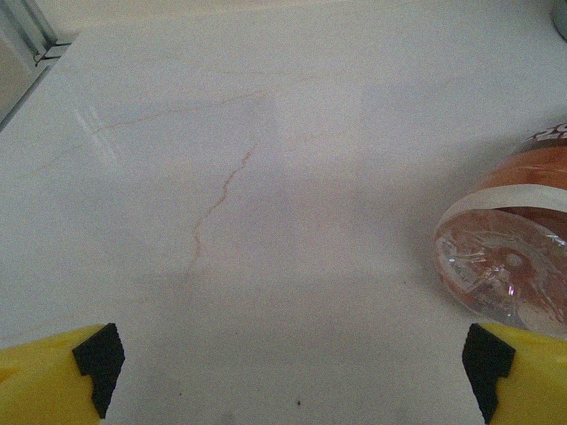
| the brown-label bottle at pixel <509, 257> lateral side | right |
